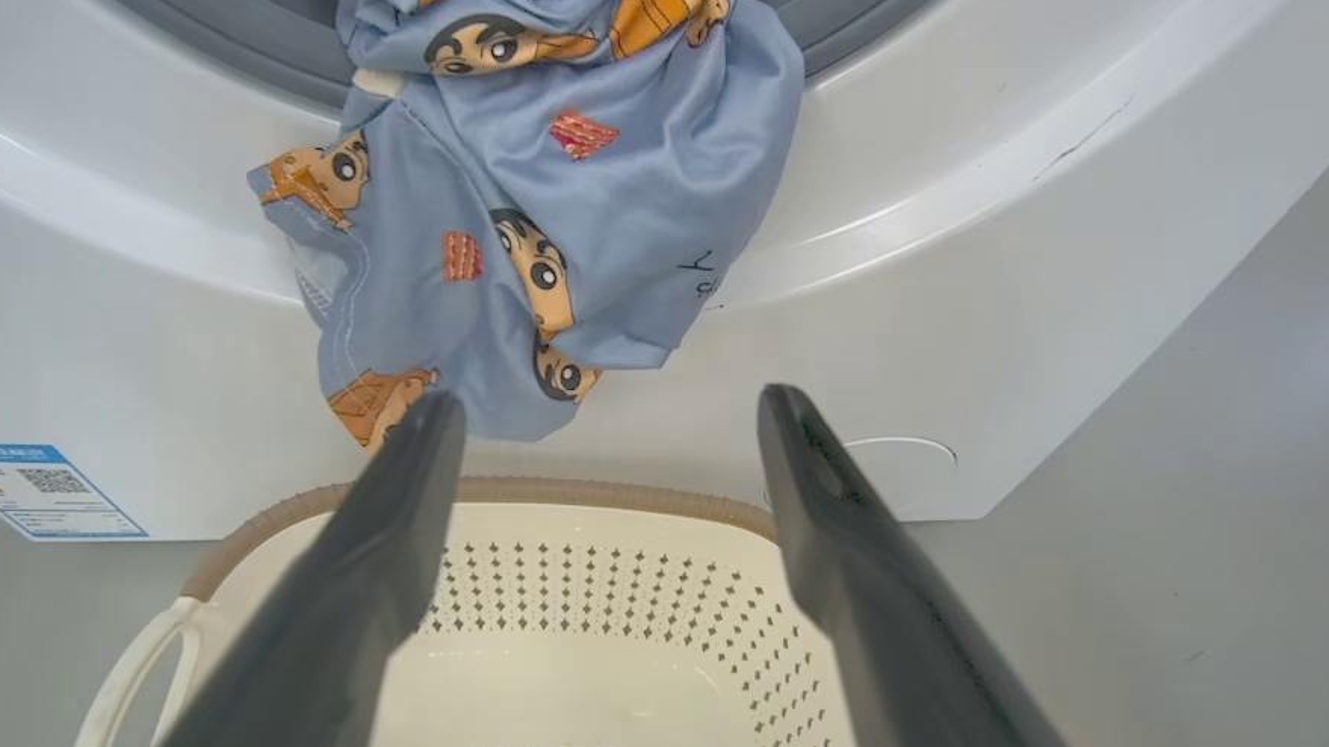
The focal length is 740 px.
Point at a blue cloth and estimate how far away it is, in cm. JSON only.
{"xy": [522, 212], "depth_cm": 21.4}
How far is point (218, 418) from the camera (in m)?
0.324
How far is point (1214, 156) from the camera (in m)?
0.252
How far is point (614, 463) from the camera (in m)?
0.385
